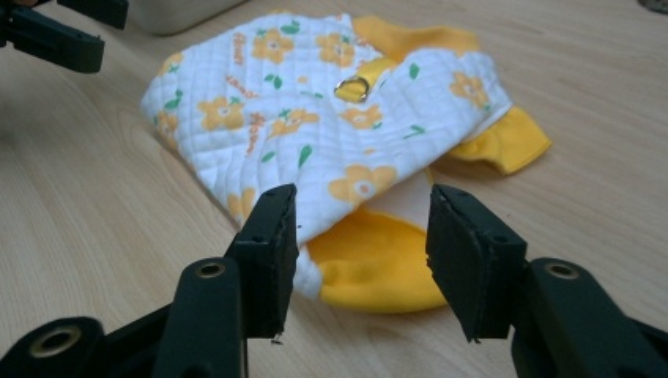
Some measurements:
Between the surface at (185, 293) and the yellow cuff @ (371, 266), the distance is 9.7 cm.
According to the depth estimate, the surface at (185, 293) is 6.1 cm from the camera.
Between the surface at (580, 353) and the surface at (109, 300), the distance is 19.7 cm.
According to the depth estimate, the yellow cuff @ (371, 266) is 14.6 cm from the camera.
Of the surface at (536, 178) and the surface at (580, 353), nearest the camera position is the surface at (580, 353).
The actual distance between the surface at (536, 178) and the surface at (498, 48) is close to 13.7 cm.
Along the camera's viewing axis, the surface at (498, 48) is 27.5 cm out.
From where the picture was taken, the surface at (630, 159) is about 19.6 cm away.
